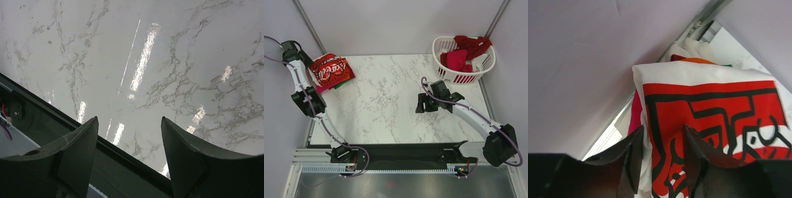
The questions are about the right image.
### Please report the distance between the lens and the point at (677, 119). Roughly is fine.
Roughly 0.16 m.

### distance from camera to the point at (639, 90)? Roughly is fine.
Estimated at 0.15 m.

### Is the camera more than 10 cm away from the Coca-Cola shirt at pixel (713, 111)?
Yes

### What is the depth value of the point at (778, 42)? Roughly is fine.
Roughly 0.32 m from the viewpoint.

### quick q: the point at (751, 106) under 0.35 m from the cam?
Yes

